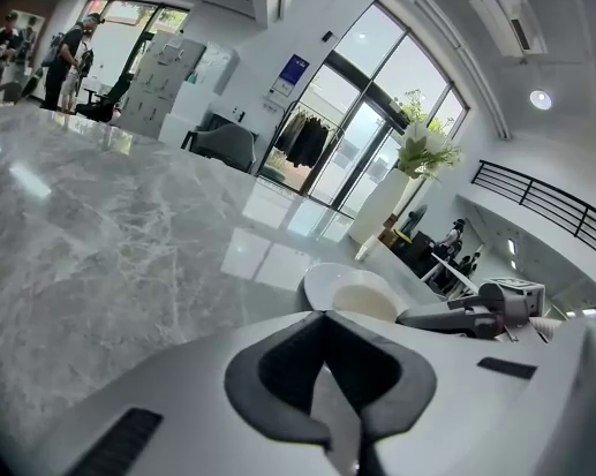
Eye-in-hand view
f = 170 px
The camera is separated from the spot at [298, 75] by 2.12 m.
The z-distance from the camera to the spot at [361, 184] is 3.56 m.
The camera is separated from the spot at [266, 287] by 0.18 m.
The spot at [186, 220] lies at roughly 0.20 m from the camera.
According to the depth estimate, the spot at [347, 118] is 2.75 m from the camera.
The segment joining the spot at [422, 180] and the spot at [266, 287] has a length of 4.81 m.
